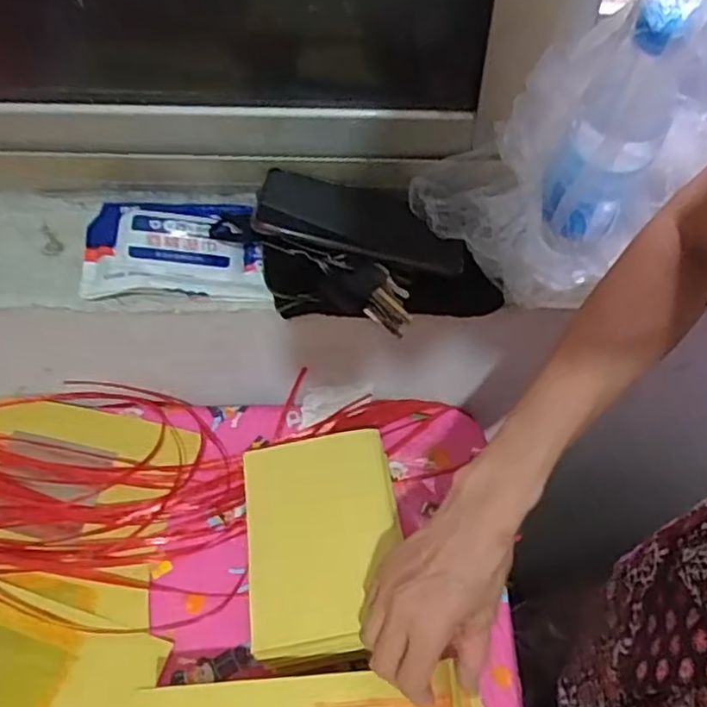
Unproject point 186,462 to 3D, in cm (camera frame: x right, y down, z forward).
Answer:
(-15.5, 10.3, 63.3)

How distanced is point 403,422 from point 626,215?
0.272 meters

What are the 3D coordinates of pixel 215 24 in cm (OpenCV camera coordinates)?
(-18.6, -44.9, 97.7)

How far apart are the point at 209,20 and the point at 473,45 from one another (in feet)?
1.230

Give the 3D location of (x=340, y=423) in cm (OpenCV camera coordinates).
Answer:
(-1.1, 6.7, 63.3)

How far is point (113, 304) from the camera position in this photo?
572 millimetres

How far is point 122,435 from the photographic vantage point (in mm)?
654

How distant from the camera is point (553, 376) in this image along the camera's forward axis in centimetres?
41.0

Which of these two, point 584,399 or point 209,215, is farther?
point 209,215

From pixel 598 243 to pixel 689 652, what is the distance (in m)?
0.292

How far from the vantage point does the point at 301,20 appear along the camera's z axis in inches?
37.77

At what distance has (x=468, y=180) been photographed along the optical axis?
22.36 inches

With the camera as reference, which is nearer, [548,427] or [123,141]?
[548,427]

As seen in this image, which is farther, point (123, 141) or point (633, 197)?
point (123, 141)

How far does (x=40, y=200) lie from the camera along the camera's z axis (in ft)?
2.042

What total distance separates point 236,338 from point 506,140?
0.279 meters

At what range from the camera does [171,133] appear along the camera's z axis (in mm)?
568

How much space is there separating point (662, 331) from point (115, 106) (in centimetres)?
44.3

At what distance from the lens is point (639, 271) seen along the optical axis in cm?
40.3

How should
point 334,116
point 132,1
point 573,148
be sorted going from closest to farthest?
point 573,148, point 334,116, point 132,1

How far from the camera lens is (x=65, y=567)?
56.8 cm

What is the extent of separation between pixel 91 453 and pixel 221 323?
0.600 ft

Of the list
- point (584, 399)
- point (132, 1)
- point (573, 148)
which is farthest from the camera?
point (132, 1)
